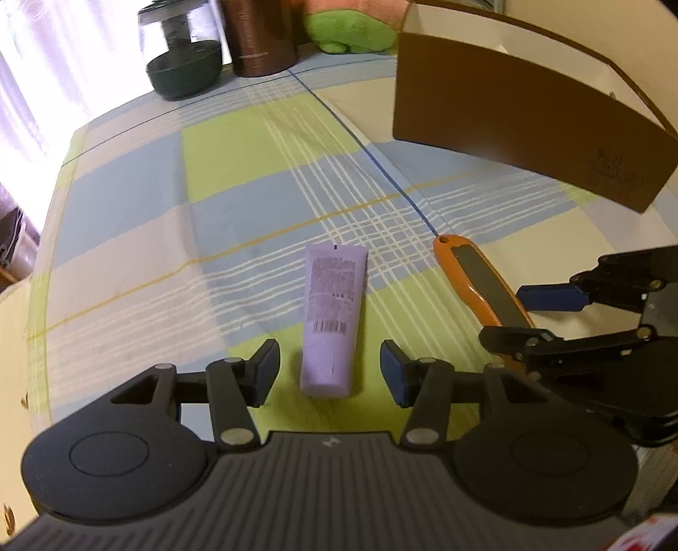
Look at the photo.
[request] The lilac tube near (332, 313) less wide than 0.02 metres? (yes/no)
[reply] no
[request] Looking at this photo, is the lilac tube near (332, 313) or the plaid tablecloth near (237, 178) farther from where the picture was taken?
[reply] The plaid tablecloth.
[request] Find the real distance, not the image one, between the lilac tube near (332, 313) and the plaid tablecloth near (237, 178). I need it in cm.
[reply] My estimate is 17.3 centimetres.
